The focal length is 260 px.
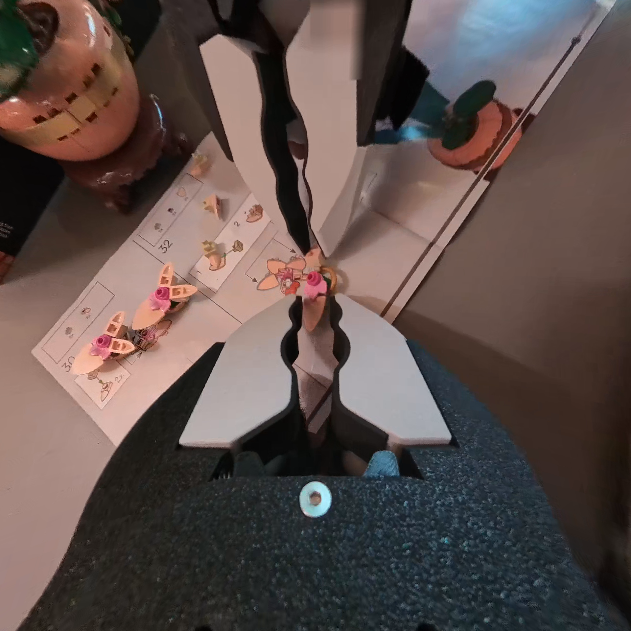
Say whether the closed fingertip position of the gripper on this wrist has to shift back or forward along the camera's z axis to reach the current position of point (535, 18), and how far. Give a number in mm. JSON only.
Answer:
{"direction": "forward", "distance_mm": 25}

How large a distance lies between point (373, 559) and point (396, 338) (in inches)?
2.54

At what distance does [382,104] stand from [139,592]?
14.4cm

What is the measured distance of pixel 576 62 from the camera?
0.159 m

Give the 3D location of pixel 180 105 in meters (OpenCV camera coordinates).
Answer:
(-0.102, -0.159, 0.201)

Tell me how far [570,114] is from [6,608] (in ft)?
1.362

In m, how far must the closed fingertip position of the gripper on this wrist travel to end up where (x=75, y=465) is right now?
0.169

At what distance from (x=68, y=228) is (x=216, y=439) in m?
0.222

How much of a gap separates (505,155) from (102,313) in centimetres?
26.6

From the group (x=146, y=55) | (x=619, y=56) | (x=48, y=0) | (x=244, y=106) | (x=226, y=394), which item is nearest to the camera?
(x=226, y=394)

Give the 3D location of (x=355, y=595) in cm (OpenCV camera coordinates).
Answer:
(0.6, 4.1, 3.9)

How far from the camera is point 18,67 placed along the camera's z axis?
101mm

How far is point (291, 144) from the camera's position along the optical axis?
14.6 cm

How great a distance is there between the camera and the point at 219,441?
0.209ft

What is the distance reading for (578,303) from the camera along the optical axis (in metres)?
0.131

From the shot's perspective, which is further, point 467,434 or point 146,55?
point 146,55

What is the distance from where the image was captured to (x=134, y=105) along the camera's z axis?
0.498 feet

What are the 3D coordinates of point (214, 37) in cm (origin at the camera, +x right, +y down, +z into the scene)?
(-3.8, -10.4, 9.9)

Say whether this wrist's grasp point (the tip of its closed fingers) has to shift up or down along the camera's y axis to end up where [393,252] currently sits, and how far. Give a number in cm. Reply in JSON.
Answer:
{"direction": "up", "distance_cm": 2.7}

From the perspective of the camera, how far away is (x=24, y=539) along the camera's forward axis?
0.488 ft

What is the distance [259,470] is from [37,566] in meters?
0.194

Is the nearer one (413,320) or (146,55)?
(413,320)

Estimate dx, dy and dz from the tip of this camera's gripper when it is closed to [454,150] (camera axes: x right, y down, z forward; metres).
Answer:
(0.083, -0.090, 0.014)

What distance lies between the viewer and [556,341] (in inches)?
5.08

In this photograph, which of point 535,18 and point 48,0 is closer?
point 48,0

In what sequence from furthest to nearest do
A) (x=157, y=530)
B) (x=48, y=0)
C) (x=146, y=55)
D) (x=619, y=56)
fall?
(x=146, y=55), (x=619, y=56), (x=48, y=0), (x=157, y=530)

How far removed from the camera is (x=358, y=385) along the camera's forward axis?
7.8 centimetres
